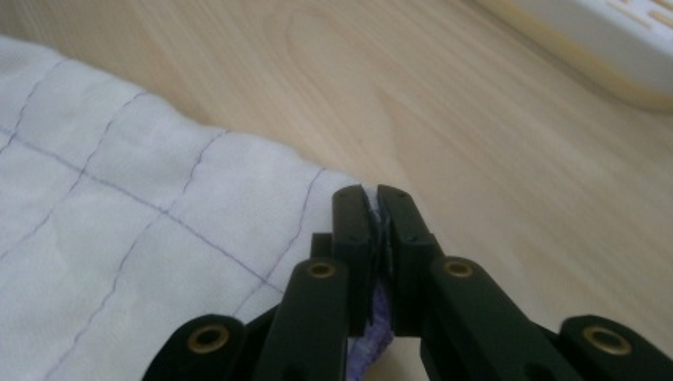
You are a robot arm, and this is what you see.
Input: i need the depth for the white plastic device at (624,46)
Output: The camera is 13.4 centimeters from the white plastic device at (624,46).
